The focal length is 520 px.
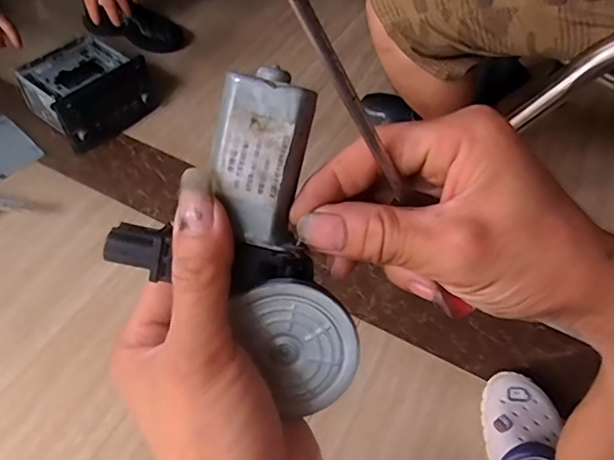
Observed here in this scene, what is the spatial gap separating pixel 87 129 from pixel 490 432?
0.903m

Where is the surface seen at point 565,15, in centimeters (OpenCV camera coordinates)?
(30.5, -25.4, 61.1)

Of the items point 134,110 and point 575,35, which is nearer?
point 575,35

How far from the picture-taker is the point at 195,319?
0.194 metres

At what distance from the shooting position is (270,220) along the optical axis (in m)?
0.211

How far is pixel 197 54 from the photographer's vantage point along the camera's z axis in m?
1.256

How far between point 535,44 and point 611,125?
0.599 metres

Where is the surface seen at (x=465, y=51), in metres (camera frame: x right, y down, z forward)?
(0.208, -0.234, 0.682)

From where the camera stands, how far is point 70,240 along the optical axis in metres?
0.936

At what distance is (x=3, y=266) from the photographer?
90.2 centimetres

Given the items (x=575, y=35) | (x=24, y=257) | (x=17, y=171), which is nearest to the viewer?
(x=575, y=35)

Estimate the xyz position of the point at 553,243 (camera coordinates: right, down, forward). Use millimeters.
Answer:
(94, 5, 196)

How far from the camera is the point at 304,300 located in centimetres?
22.1

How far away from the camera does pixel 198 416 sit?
7.44 inches

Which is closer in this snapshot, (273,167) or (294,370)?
(273,167)

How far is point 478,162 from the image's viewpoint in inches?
7.79

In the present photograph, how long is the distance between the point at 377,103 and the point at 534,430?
69.3 centimetres

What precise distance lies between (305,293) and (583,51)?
0.622m

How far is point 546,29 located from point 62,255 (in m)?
0.830

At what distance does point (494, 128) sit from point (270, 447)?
0.151 m

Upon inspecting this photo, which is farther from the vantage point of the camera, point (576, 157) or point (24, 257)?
point (576, 157)

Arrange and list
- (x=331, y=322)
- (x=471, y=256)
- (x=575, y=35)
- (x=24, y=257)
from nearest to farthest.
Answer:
(x=471, y=256) < (x=331, y=322) < (x=575, y=35) < (x=24, y=257)

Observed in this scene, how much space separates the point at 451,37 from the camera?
65.9 centimetres
